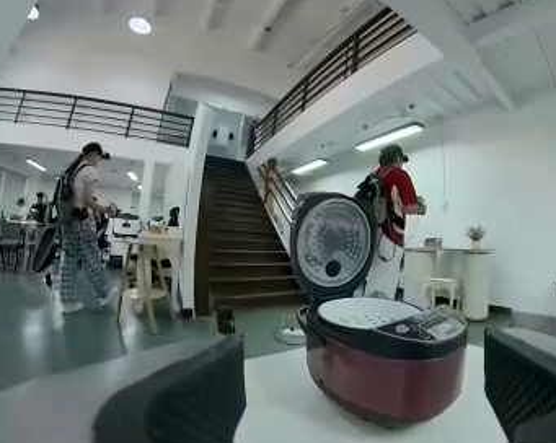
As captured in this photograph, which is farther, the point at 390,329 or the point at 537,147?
the point at 537,147

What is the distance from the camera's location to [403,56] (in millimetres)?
1862

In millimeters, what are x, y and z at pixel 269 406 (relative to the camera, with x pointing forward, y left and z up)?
(467, 42, -385)

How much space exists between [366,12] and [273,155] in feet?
11.986

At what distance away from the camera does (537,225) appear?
155.1 cm

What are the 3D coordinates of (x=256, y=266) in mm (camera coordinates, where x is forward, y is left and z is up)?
(3335, 288, -585)

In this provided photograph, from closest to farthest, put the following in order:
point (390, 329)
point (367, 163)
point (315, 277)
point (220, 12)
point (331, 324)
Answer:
point (390, 329)
point (331, 324)
point (315, 277)
point (367, 163)
point (220, 12)

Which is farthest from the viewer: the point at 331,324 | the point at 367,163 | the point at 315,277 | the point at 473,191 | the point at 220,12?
the point at 220,12

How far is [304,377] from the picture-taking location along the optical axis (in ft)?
1.892

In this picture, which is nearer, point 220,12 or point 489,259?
point 489,259

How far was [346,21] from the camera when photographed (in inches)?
172.25

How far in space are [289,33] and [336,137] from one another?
3.624 metres

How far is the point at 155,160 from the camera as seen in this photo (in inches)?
211.57

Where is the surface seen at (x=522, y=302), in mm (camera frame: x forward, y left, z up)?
(1642, -2433, -904)

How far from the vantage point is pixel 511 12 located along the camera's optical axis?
34.79 inches

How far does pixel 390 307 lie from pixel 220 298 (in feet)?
7.810

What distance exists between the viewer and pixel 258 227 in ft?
13.690

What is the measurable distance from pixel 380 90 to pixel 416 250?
191.5 centimetres

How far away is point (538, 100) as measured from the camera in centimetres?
147.0

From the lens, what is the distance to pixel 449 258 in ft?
7.880

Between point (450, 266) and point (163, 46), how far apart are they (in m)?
7.302

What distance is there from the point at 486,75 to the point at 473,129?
991 millimetres

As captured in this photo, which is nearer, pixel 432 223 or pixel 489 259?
pixel 489 259
